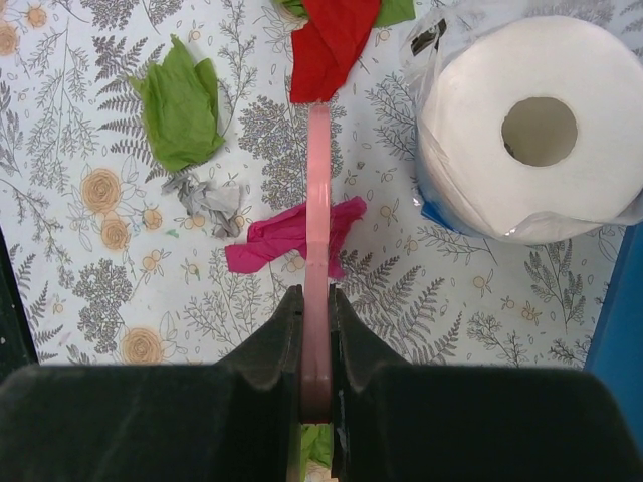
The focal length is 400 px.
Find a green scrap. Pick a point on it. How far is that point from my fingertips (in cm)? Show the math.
Where the fingertips would meet: pixel (318, 296), depth ≈ 14.9 cm
Green scrap: pixel (177, 90), depth ≈ 32.1 cm
Forward = object depth - fingertip depth = 32.1 - 14.9 = 17.2 cm
Right of the fingertips ≈ -11.7 cm
Down from the fingertips ≈ -14.6 cm
Distance = sqrt(forward^2 + right^2 + down^2) = sqrt(17.2^2 + (-11.7)^2 + (-14.6)^2) = 25.4 cm
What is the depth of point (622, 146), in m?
0.185
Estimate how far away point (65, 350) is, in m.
0.362
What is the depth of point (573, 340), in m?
0.286
